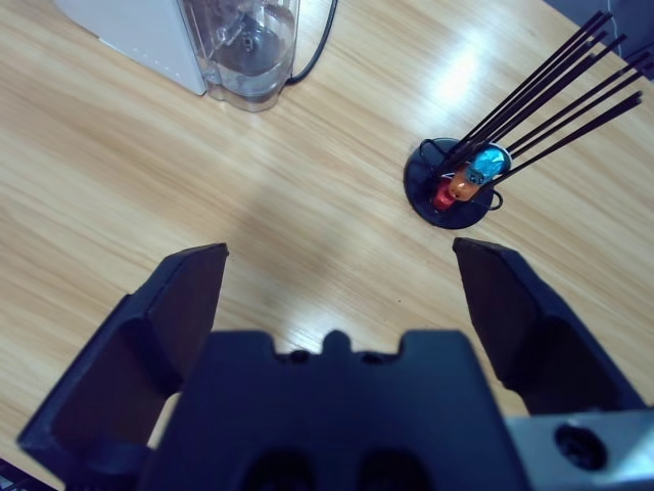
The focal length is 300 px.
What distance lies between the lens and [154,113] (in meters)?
0.310

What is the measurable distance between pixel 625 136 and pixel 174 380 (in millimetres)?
615

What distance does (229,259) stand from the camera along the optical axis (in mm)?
304

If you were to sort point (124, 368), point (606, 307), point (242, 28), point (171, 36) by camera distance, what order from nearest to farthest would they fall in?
point (124, 368), point (242, 28), point (171, 36), point (606, 307)

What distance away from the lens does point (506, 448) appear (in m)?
0.040

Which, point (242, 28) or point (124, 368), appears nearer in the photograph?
point (124, 368)

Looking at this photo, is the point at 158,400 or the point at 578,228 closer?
the point at 158,400

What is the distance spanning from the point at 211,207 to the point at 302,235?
0.318 ft

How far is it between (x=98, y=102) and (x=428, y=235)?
1.225 feet

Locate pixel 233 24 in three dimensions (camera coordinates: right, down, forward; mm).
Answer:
(-76, -176, 223)

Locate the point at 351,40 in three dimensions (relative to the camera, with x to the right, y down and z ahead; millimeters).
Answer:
(19, -265, 364)

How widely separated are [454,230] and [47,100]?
0.449m

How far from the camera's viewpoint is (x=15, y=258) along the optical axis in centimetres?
26.9

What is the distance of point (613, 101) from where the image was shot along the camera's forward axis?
431 millimetres

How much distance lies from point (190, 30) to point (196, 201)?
14.3 cm

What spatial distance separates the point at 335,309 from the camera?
0.318 meters

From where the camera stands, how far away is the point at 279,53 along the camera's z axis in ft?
0.909

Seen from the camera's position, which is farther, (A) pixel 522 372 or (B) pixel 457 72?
(B) pixel 457 72

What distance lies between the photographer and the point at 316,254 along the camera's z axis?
1.054 feet

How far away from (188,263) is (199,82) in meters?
0.290

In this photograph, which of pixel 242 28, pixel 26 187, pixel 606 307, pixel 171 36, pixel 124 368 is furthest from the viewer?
pixel 606 307

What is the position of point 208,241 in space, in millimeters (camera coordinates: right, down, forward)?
(-126, -18, 303)

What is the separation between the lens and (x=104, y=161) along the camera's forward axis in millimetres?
295
